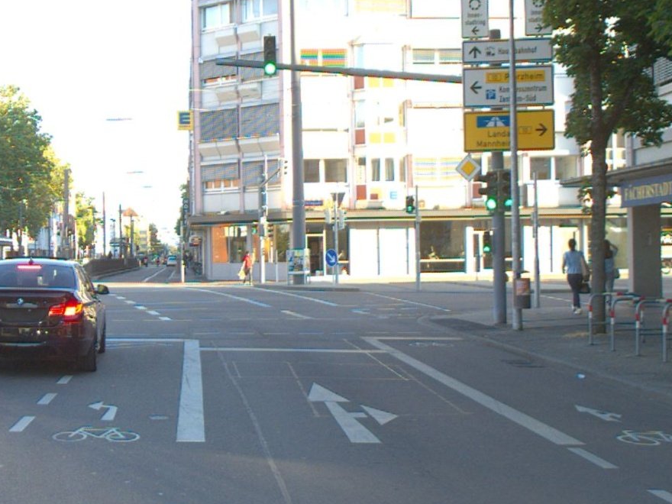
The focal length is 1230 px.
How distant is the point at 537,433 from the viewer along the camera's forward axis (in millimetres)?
11730

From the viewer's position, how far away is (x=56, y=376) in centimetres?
1572

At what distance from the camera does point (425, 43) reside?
71.6m

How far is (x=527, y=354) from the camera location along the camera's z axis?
2033 centimetres

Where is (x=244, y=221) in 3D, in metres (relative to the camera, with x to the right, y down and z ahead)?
(-5.27, -1.67, 71.28)

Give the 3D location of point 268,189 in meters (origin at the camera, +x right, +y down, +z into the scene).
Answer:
(-3.87, -3.40, 70.69)

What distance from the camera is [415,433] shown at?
1146cm

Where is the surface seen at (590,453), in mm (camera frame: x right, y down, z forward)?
(2092, 1597, 10531)

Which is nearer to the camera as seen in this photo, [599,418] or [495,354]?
[599,418]

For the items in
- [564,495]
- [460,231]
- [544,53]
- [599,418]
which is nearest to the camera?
[564,495]

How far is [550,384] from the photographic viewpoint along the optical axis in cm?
1620

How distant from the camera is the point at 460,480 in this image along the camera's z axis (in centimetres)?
916

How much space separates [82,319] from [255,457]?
6426 millimetres

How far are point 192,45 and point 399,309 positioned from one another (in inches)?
1702

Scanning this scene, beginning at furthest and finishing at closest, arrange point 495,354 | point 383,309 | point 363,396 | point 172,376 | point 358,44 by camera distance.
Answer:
1. point 358,44
2. point 383,309
3. point 495,354
4. point 172,376
5. point 363,396

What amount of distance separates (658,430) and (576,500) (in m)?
3.80

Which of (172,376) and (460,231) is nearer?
(172,376)

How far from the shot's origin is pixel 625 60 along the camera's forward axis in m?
22.6

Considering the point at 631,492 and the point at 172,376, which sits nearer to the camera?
the point at 631,492

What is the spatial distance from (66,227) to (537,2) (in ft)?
169

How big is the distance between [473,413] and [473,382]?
3.16m

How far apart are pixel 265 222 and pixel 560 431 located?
184ft

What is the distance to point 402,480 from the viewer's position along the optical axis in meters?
9.08
